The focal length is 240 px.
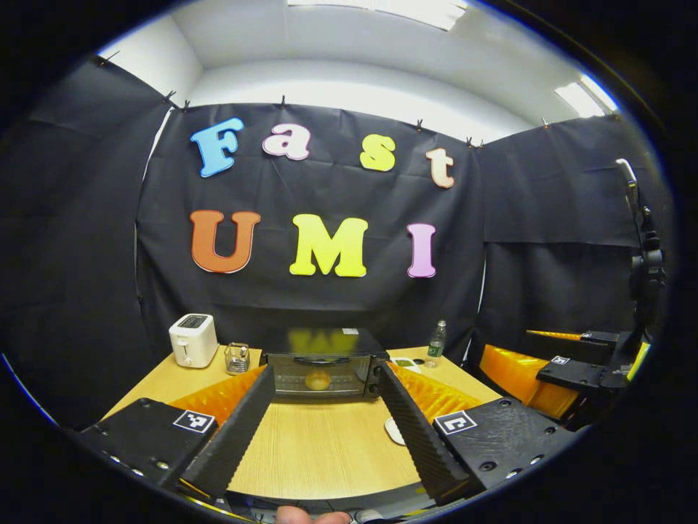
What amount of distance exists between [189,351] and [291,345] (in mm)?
360

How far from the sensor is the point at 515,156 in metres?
0.958

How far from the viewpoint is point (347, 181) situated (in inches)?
41.19

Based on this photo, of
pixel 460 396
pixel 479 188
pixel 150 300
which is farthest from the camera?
pixel 479 188

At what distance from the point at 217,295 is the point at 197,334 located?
32.0cm

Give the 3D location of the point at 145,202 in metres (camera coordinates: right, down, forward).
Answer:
(-0.922, -0.321, 0.725)

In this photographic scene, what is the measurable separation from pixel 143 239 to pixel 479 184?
6.034 feet

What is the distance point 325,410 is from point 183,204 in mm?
1065

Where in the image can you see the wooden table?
(321, 455)

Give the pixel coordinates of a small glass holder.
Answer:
(238, 358)

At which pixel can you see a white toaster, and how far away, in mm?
(194, 340), 568 mm

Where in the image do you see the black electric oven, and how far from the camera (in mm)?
(321, 364), 505 mm

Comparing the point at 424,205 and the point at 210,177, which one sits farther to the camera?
the point at 424,205

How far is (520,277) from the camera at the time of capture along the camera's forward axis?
0.944m

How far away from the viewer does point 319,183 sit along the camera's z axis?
39.87 inches

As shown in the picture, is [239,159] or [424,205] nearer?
[239,159]

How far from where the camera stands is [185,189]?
2.687 ft

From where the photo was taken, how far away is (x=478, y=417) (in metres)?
0.060

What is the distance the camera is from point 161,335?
0.785 metres

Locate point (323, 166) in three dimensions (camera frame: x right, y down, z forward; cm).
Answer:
(-11.3, -51.7, 101.5)

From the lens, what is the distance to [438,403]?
0.282 feet

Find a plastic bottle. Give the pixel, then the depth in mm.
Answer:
(437, 343), 770 mm
